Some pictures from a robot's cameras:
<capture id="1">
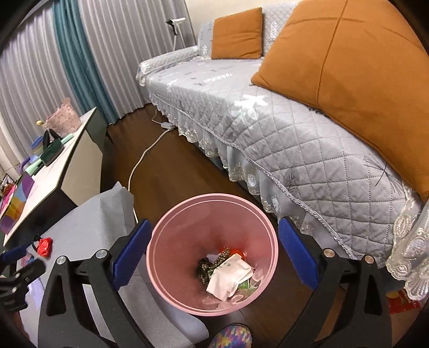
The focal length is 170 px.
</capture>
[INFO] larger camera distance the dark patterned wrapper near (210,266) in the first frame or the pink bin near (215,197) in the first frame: The dark patterned wrapper.
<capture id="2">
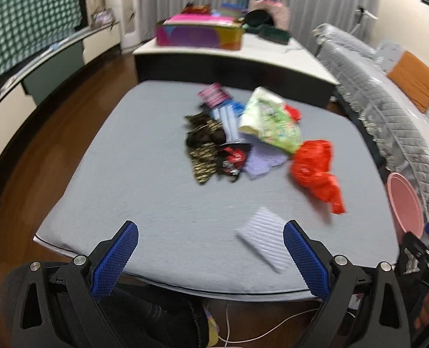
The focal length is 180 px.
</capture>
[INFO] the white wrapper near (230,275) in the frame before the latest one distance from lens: 39.7 centimeters.
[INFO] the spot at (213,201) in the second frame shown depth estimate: 27.2 centimeters.
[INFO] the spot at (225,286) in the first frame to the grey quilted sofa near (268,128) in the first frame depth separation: 8.1 centimeters.
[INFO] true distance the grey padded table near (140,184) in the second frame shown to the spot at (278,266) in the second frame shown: 24.0 centimeters.
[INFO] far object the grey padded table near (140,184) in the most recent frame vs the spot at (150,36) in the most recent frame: The spot at (150,36) in the most recent frame.
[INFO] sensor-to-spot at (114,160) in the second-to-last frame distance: 110.6 centimeters.
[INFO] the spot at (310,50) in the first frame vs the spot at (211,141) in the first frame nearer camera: The spot at (310,50) in the first frame.
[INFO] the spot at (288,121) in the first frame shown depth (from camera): 25.7 centimeters.
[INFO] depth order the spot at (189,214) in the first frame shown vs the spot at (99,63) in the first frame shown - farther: The spot at (99,63) in the first frame shown.
